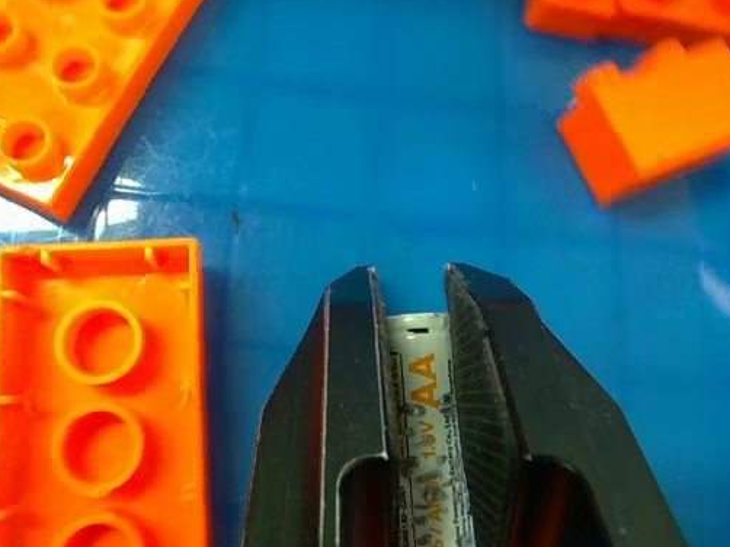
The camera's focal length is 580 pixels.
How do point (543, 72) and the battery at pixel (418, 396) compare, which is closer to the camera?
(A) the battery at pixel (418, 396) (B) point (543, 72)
(A) the battery at pixel (418, 396)
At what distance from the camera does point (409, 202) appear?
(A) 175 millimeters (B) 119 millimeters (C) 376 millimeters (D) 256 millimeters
(B) 119 millimeters
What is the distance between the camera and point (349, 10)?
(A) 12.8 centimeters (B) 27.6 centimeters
(A) 12.8 centimeters
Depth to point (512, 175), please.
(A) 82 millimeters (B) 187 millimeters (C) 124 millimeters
(C) 124 millimeters
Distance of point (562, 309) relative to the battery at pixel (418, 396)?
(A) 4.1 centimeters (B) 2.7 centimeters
(A) 4.1 centimeters
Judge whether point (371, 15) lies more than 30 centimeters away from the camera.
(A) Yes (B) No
(B) No
